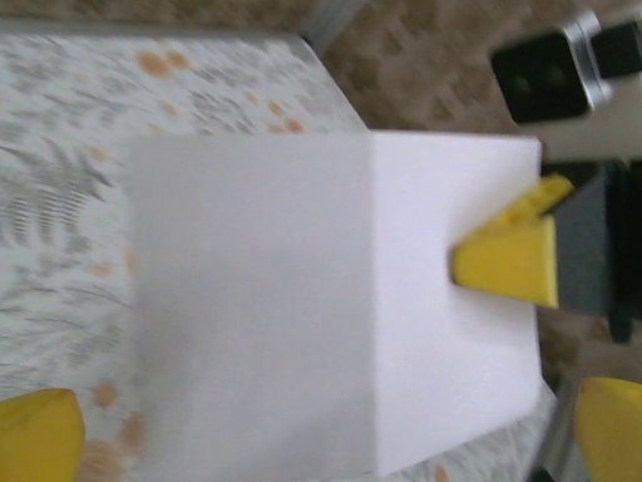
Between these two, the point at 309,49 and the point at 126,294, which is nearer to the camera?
the point at 126,294

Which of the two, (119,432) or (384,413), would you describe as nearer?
(384,413)

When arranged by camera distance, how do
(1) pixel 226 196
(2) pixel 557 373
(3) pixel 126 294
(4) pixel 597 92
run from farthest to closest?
(2) pixel 557 373 > (3) pixel 126 294 > (4) pixel 597 92 > (1) pixel 226 196

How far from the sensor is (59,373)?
0.349 m

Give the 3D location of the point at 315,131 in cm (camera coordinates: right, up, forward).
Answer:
(-0.9, 16.1, 71.1)

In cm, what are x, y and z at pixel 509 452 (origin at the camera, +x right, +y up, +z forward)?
(23.9, -26.7, 62.4)

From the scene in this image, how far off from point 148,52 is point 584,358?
30.32 inches

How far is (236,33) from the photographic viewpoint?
729 mm

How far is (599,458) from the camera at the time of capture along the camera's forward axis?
0.087 m

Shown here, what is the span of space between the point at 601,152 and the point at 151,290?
0.202 meters

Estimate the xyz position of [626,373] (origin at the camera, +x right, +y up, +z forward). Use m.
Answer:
(0.462, -0.200, 0.742)

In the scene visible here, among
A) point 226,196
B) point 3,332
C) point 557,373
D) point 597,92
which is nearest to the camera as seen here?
point 226,196

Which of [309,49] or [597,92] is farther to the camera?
[309,49]

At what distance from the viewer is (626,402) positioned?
0.079 metres

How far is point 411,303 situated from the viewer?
7.05 inches

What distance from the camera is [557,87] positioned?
21.4cm

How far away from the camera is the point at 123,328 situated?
395 millimetres

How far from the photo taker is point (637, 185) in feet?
0.663

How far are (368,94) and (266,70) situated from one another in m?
0.227

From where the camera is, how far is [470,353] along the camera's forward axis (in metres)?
0.194

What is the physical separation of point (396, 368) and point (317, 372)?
0.029 meters

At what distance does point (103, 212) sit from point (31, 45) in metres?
0.197
